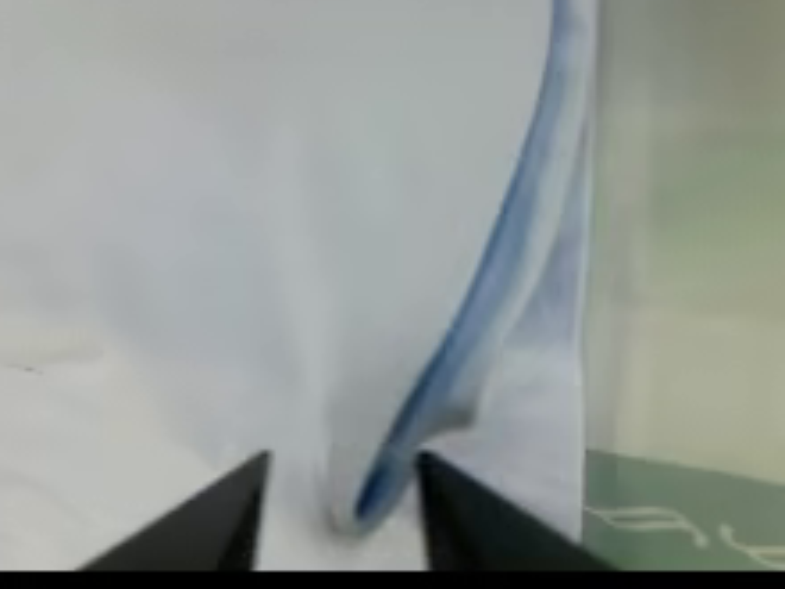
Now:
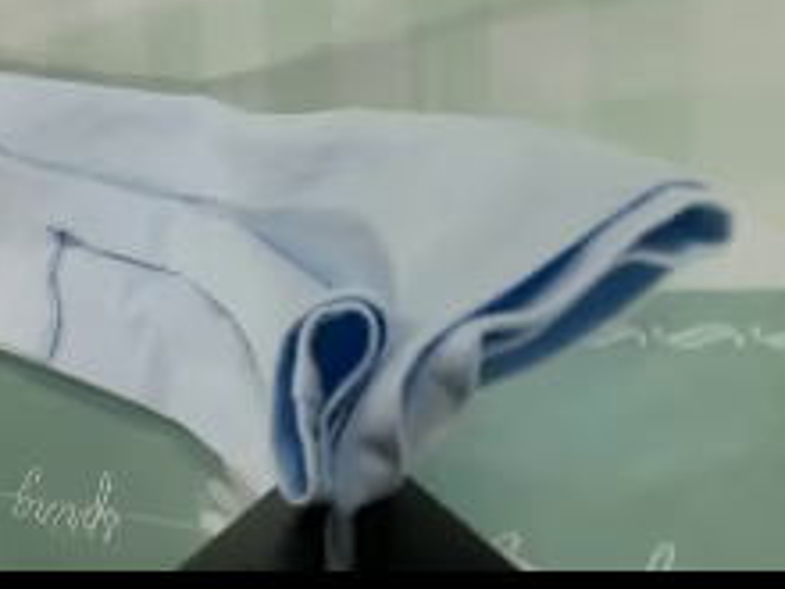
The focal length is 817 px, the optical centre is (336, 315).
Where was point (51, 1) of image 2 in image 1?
out of view
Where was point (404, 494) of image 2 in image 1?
on the gripper
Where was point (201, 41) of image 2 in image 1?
out of view
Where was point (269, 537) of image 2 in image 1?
on the gripper
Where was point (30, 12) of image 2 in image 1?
out of view
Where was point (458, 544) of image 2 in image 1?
on the gripper
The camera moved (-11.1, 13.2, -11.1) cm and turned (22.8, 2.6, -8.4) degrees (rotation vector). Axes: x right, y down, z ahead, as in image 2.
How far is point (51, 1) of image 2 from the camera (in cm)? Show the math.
Match in image 1: out of view, so can't triangulate
Depth by eye: about 46.2 cm
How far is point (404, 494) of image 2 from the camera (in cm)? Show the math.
Match in image 1: it moves with the camera, so can't triangulate
Depth by eye: about 16.9 cm
